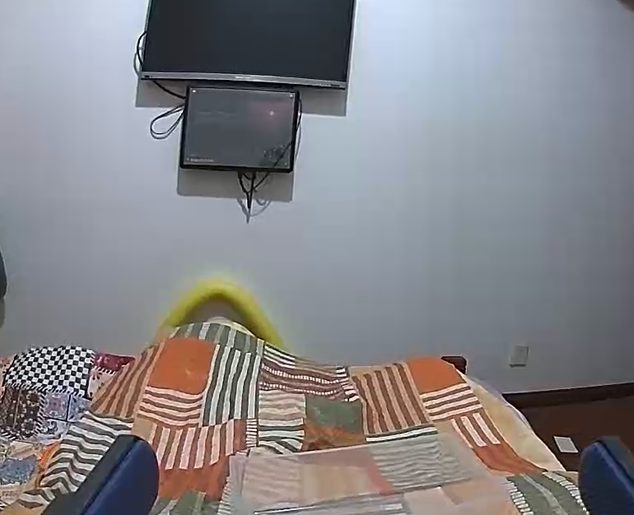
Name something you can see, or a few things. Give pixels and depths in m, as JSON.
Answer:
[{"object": "patchwork bedspread", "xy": [427, 389], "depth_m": 0.950}, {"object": "TV", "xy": [246, 27], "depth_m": 1.630}]

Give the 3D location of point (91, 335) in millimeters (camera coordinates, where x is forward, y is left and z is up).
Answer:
(1773, 862, -279)

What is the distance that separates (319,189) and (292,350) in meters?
0.614

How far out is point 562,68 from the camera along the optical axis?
1873mm

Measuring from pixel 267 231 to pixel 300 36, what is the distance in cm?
71.0

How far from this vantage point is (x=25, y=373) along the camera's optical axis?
1.087 meters

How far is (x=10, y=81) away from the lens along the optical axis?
1586mm

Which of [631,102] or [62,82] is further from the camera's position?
[631,102]

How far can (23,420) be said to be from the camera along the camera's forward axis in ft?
3.189

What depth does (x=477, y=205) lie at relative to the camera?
75.39 inches

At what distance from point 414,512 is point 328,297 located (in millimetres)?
1406

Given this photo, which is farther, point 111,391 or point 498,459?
point 111,391

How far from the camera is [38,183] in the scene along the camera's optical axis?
166.2 cm

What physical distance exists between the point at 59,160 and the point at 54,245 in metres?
0.310

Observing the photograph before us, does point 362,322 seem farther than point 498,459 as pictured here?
Yes

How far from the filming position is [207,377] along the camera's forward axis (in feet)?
3.137

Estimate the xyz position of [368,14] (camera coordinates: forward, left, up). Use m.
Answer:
(1.742, -0.173, 0.919)

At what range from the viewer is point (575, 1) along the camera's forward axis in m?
1.834
